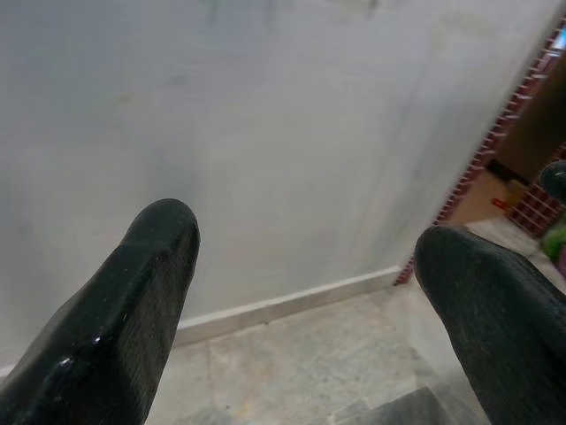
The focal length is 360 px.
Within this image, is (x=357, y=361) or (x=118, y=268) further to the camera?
(x=357, y=361)

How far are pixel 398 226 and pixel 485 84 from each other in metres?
0.425

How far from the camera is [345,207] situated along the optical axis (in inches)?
34.84

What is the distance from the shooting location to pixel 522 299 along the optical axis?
0.216 ft

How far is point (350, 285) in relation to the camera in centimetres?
113.3

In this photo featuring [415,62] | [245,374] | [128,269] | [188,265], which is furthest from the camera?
[245,374]

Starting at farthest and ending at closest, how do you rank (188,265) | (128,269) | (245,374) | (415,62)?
(245,374) > (415,62) > (188,265) > (128,269)

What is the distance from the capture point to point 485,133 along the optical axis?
920 millimetres

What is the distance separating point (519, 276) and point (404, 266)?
3.962ft

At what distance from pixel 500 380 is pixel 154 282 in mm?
71

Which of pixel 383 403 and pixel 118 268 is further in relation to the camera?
pixel 383 403

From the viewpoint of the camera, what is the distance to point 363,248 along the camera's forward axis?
1044 mm

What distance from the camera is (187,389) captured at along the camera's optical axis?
862mm

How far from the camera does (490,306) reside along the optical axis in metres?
0.073

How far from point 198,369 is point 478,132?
3.069 feet

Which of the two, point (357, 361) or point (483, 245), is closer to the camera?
point (483, 245)

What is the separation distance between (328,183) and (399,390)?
23.99 inches

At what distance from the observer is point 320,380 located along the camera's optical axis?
3.107 ft

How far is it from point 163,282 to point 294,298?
988mm

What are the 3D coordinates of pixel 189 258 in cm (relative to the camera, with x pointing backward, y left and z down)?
(-9.6, 2.5, 1.2)

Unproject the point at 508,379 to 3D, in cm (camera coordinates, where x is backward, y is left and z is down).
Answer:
(-6.8, -4.3, 3.2)

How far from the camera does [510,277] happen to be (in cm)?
7.1

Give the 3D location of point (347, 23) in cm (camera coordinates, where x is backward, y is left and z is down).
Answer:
(-58.2, -10.2, -31.0)
